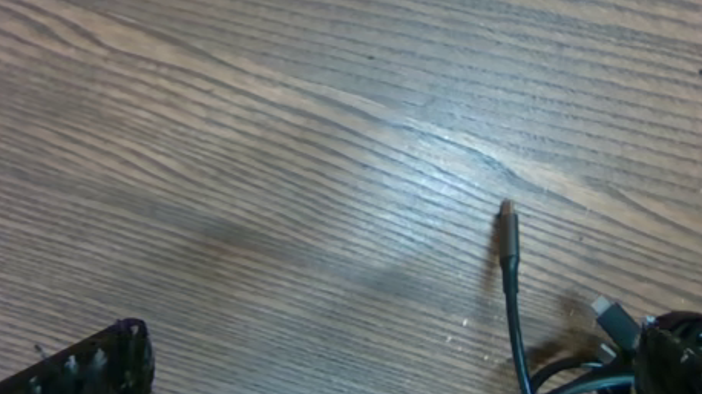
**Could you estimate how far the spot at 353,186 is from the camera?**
The camera is 23.2 cm from the spot at 353,186.

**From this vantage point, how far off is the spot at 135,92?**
It's about 23.1 cm away.

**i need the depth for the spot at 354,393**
About 23.2 cm.

